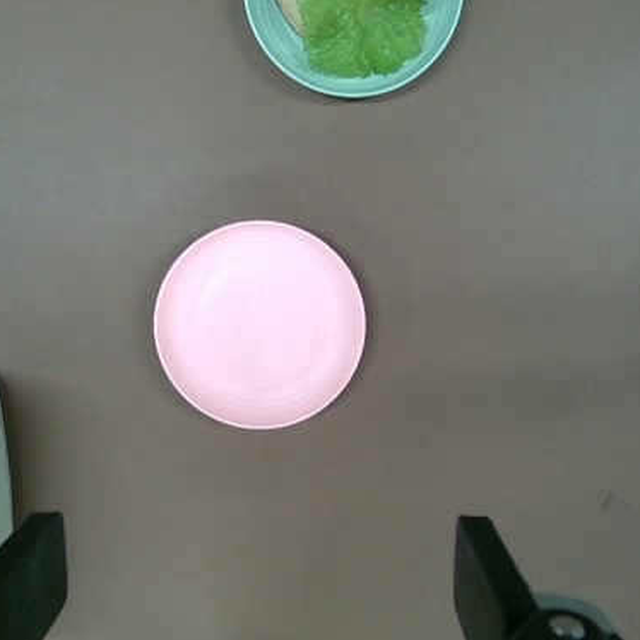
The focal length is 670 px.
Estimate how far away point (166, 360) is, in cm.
63.2
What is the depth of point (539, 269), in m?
0.65
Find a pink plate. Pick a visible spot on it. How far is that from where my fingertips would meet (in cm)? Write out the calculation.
Where the fingertips would meet: at (259, 555), depth ≈ 16.4 cm
Pink plate: at (259, 325), depth ≈ 64.6 cm
Forward = object depth - fingertip depth = 64.6 - 16.4 = 48.2 cm
Right of the fingertips ≈ -3.1 cm
Down from the fingertips ≈ -4.2 cm
Straight-line distance = √(forward² + right² + down²) = √(48.2² + (-3.1)² + (-4.2)²) = 48.5 cm
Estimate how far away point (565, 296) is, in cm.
64.8
